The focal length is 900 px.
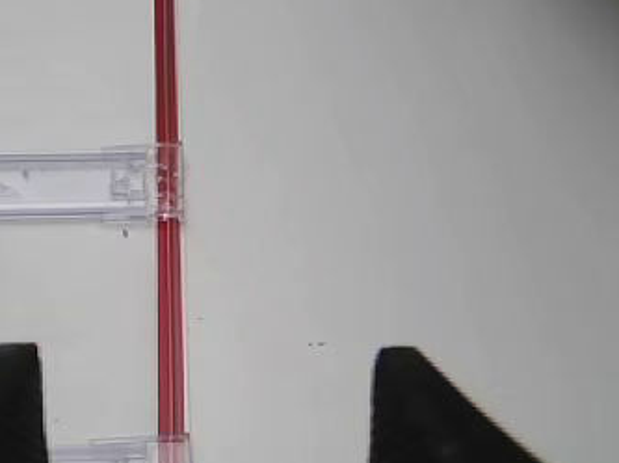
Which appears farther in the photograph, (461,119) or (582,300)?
(461,119)

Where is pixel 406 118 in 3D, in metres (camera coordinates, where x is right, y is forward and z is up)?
(0.046, 0.438, 0.054)

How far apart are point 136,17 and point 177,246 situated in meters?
0.14

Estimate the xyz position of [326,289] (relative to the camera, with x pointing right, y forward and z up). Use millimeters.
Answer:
(7, 384, -24)

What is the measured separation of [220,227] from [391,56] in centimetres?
13.4

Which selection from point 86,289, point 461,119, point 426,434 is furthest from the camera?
point 461,119

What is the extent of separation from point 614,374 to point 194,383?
6.52 inches

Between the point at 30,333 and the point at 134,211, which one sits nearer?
the point at 30,333

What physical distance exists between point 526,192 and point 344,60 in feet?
0.35

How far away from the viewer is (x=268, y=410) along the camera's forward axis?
353 millimetres

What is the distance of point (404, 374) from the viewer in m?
0.11

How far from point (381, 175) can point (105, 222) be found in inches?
5.00

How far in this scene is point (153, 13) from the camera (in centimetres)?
45.5

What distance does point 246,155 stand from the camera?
41.5 centimetres

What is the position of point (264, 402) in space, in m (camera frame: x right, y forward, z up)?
(-0.017, 0.355, -0.066)

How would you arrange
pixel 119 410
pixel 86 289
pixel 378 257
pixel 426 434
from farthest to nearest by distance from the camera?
1. pixel 378 257
2. pixel 86 289
3. pixel 119 410
4. pixel 426 434

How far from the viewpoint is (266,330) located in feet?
1.22

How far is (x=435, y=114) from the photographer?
1.447 ft

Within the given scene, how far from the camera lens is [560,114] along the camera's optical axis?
450 millimetres

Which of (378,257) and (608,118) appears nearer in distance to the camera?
(378,257)

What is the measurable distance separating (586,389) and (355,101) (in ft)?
0.53

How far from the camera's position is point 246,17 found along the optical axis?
1.511ft

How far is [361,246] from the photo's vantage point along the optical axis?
0.40 meters
